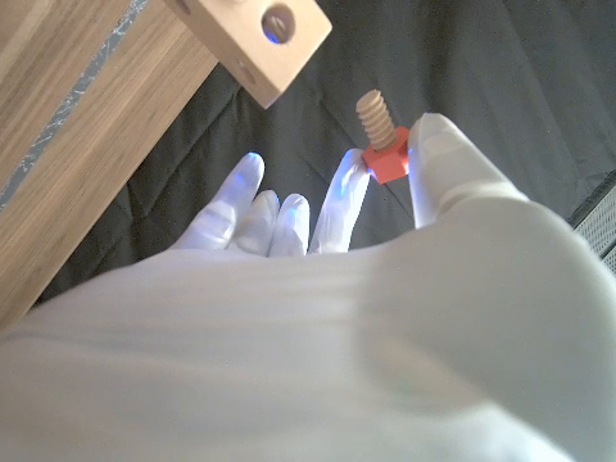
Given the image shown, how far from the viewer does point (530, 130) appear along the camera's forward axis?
2.151ft

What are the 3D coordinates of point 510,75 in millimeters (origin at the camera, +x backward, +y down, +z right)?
(-621, -298, 418)

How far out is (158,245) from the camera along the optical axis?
0.551 metres

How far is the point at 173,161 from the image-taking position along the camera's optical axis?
527 millimetres

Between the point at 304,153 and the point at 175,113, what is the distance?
0.243 metres

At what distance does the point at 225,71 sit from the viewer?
517mm

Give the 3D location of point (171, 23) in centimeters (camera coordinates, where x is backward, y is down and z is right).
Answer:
(-32.2, -21.6, -15.5)

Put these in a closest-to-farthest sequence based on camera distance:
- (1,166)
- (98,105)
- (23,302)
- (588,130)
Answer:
(1,166) → (98,105) → (23,302) → (588,130)

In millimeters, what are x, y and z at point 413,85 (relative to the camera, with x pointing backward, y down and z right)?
(-592, -269, 211)

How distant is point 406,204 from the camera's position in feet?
2.115

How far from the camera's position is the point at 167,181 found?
1.747 ft

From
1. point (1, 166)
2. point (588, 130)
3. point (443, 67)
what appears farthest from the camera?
point (588, 130)

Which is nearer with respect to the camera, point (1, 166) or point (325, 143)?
point (1, 166)

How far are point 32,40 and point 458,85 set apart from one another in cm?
66.3

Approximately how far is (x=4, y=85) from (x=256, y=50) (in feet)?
0.759

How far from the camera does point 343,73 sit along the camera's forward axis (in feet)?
1.833

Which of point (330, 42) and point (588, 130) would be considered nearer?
point (330, 42)

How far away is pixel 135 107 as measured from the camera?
37.5 centimetres

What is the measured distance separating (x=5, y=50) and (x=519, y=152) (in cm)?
82.4

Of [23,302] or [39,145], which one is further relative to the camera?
[23,302]

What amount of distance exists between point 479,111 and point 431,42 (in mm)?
164

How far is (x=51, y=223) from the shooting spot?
15.25 inches

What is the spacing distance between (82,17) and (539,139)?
821 mm
